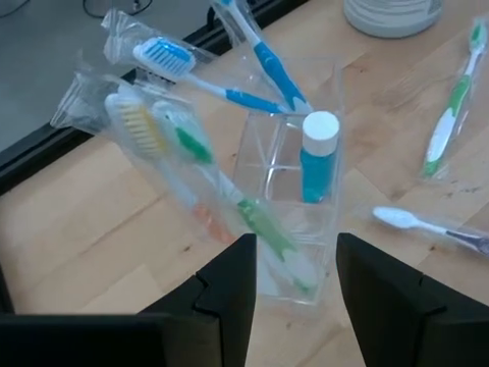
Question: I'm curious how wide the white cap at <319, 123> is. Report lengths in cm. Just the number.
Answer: 2.1

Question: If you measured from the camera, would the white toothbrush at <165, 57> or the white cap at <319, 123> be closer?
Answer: white toothbrush

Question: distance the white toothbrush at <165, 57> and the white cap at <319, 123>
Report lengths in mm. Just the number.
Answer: 96

